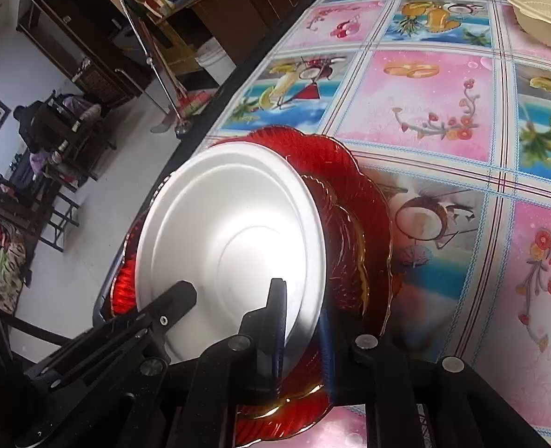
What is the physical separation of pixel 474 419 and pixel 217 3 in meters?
1.72

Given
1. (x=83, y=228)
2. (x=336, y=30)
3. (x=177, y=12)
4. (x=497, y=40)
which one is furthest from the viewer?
(x=83, y=228)

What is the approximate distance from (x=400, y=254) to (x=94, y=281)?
215.3cm

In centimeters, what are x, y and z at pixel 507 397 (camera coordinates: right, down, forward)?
(11.7, 9.2, 9.0)

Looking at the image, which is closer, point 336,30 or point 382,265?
point 382,265

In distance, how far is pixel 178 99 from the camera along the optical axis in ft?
6.44

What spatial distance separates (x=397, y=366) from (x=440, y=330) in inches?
3.30

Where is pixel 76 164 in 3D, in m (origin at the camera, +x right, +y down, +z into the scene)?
(-2.073, -0.587, 2.393)

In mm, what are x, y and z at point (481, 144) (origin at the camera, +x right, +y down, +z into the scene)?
(142, -54, 156)

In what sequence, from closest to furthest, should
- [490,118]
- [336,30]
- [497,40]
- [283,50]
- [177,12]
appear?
[490,118]
[497,40]
[336,30]
[283,50]
[177,12]

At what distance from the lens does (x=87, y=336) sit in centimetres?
13.8

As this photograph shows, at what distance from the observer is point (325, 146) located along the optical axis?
161mm

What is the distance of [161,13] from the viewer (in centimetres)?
140.2

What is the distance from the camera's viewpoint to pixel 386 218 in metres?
0.12

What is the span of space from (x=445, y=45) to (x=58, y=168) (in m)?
3.32

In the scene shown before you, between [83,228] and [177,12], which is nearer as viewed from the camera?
[177,12]

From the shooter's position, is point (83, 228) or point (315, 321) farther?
point (83, 228)

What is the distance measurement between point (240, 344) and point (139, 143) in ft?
8.74

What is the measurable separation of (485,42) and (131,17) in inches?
88.34

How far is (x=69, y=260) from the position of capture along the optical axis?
2164mm

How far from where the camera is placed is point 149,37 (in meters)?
1.64

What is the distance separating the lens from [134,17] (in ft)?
4.93

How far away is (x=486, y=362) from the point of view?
0.11 metres
